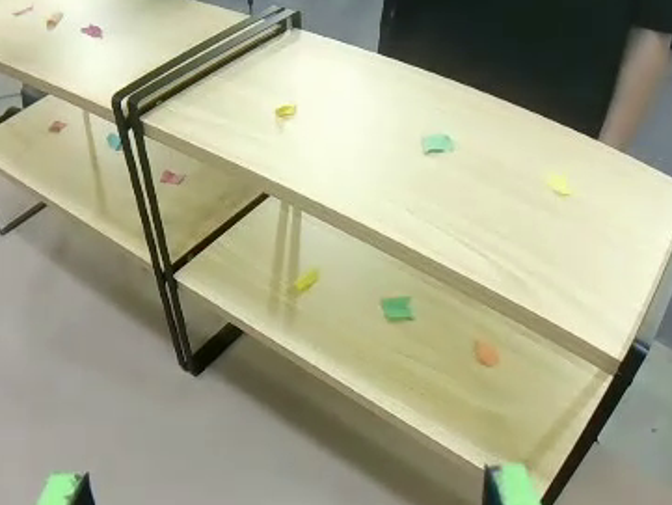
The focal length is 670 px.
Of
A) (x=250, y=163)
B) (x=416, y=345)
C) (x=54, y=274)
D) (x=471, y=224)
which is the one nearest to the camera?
(x=471, y=224)

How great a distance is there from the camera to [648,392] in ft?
4.776

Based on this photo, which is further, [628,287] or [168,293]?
[168,293]

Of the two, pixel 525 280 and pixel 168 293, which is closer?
pixel 525 280

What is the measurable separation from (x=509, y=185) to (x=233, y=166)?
194mm

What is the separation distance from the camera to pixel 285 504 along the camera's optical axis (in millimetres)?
633

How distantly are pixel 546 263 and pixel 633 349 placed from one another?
0.267 ft

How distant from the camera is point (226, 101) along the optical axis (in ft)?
1.724

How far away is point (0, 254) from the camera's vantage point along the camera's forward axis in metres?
0.879

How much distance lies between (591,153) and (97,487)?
1.851ft

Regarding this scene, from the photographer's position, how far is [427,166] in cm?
46.8

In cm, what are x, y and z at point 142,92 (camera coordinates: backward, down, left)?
(-50.7, -12.9, 15.0)

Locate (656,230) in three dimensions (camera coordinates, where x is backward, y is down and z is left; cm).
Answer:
(-43.4, -1.9, -22.3)

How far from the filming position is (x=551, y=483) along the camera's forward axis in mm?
451

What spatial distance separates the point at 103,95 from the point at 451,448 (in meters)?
0.404

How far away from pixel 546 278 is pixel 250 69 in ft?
1.019

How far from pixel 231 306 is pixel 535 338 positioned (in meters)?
0.278

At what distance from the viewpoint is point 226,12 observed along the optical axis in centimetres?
63.9

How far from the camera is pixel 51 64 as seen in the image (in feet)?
1.909

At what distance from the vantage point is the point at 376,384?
55.0 cm

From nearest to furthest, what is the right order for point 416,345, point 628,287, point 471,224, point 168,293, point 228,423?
point 628,287
point 471,224
point 416,345
point 168,293
point 228,423

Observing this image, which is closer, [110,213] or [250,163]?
[250,163]

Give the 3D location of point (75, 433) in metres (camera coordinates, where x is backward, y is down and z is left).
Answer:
(-0.681, 0.196, 0.285)
